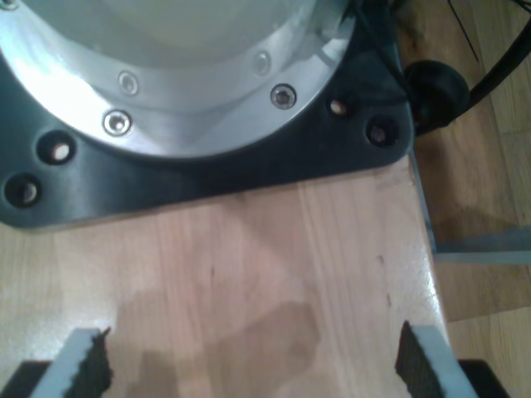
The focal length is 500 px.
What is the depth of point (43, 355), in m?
0.169
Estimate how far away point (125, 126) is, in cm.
15.5
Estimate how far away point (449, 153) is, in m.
0.958
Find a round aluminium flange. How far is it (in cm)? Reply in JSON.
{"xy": [194, 70], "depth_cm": 10.6}
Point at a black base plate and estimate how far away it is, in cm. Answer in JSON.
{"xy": [104, 182], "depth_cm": 17.2}
